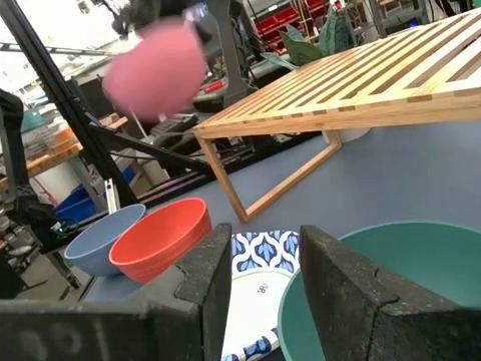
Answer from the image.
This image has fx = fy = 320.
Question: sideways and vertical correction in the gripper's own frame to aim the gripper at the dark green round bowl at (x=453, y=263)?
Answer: right: 14.7 centimetres, then down: 8.2 centimetres

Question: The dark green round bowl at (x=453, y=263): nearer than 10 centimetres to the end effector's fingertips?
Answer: nope

